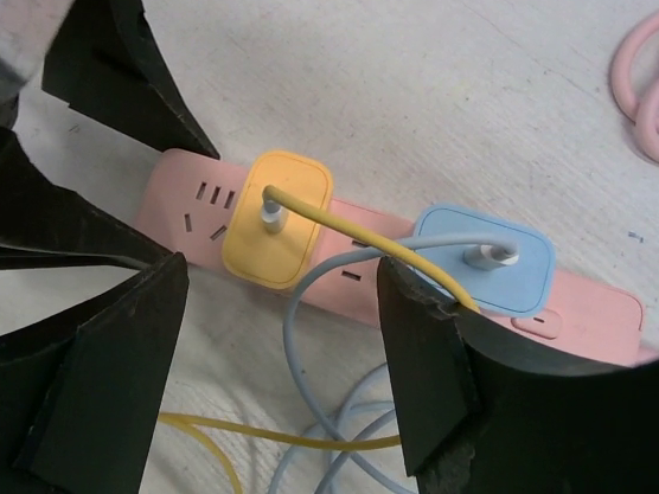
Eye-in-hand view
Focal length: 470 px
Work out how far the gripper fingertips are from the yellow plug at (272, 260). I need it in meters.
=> 0.008 m.
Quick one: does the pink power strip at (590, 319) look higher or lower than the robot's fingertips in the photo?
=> Lower.
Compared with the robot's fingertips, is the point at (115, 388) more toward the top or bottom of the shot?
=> Bottom.
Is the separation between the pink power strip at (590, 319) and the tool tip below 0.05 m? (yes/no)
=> No.
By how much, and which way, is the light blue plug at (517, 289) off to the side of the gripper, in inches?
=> Right 2.7 in.
